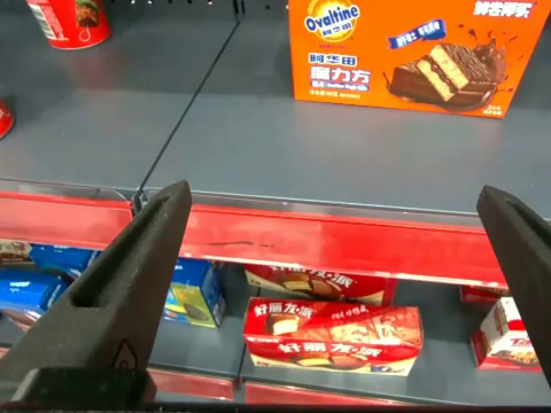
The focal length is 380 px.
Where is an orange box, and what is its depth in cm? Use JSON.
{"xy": [403, 57], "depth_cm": 27.9}
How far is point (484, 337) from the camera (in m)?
0.532
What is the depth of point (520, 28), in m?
0.247
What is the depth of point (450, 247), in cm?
23.4
